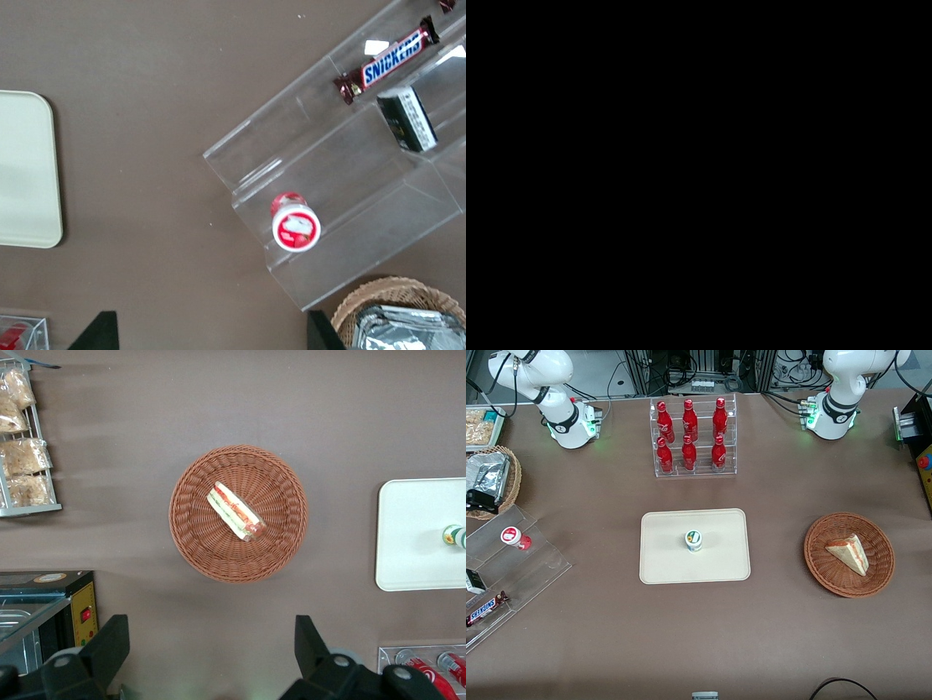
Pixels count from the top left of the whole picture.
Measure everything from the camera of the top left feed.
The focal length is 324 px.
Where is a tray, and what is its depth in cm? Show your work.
Location: (13, 168)
Edge pixels: (13, 90), (13, 245)
Size in pixels = 245 - 90 = 155 px
True size ≈ 27.0 cm
Distance = focal length · true size / size in pixels = 324 · 27.0 / 155 = 56.4 cm
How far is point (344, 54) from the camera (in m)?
0.477
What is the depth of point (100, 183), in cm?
54.9
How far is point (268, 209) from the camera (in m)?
0.471
